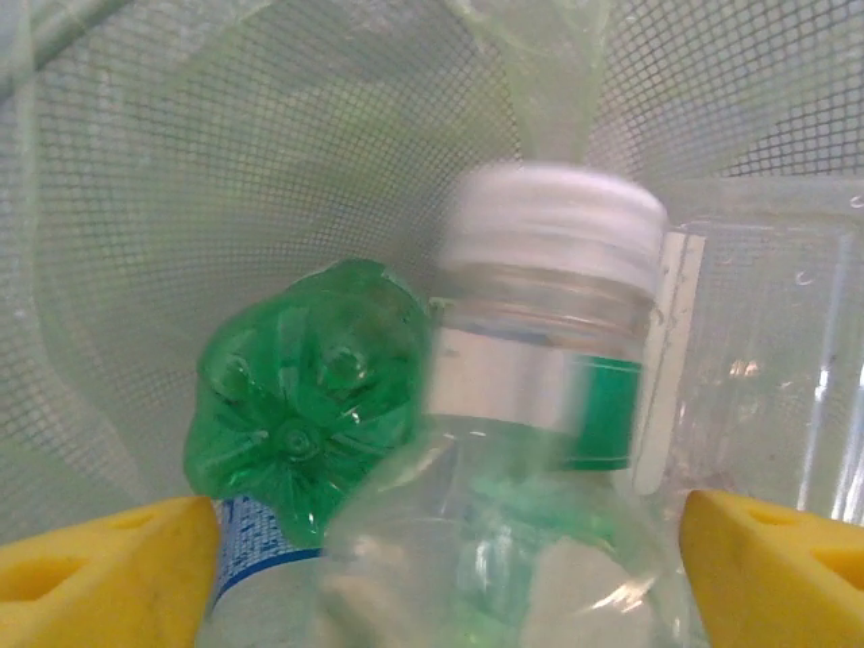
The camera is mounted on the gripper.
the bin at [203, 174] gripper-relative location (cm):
left 7; up 4; forward 10
